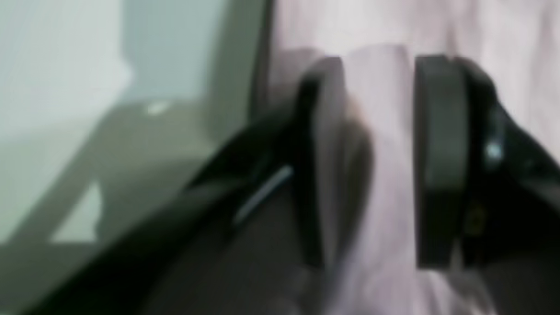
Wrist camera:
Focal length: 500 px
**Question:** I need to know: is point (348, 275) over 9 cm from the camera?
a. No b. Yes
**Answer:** b

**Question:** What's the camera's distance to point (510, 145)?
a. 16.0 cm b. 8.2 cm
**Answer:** b

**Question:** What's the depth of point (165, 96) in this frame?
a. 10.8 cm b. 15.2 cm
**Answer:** b

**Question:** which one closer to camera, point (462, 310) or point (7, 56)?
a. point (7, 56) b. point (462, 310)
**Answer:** b

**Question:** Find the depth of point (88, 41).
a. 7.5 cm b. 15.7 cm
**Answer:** b

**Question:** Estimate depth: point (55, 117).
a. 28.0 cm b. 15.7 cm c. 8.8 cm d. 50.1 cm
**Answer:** b

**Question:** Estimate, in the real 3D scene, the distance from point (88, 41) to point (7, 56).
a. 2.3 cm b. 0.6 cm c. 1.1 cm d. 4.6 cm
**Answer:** a

